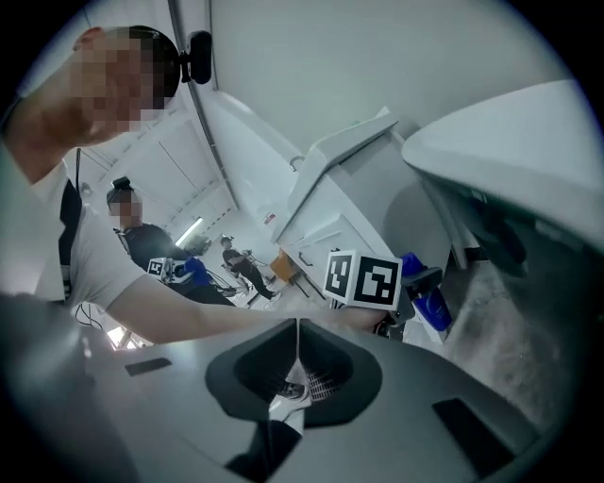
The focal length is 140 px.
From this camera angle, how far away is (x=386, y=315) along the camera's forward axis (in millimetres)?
166

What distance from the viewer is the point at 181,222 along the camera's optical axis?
3.144 meters

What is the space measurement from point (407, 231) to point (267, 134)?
1386 mm

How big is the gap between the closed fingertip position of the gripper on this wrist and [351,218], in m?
0.278

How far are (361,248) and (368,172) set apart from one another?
0.213 m

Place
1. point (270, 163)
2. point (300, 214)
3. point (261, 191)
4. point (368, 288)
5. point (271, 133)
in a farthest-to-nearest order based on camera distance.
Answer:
point (261, 191) > point (270, 163) > point (271, 133) > point (300, 214) > point (368, 288)

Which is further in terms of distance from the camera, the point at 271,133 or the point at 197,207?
the point at 197,207

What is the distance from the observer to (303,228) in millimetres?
579

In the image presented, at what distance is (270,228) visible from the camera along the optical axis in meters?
2.252

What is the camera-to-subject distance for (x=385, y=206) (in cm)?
33.2

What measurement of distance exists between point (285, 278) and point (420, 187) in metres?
2.807

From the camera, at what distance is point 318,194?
340 mm

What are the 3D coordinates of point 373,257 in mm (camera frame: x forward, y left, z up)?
(152, -87, -11)

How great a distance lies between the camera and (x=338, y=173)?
0.280 meters

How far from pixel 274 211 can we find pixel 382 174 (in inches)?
78.57

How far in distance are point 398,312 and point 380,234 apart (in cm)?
18.4

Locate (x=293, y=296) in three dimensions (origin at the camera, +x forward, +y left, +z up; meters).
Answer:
(2.245, 0.055, -0.801)

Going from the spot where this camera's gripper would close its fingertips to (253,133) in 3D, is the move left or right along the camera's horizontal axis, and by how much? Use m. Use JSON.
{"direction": "left", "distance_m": 0.407}

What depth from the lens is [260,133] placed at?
1092mm

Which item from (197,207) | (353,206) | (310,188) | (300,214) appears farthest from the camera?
(197,207)

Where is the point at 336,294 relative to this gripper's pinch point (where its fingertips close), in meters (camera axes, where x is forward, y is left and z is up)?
(0.066, -0.056, -0.007)

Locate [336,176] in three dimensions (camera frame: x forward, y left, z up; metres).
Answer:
(0.277, -0.082, 0.148)

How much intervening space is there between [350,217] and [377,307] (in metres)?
0.224

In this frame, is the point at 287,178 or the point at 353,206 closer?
the point at 353,206

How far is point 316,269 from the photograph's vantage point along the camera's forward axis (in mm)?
914

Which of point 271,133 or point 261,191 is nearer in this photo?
point 271,133
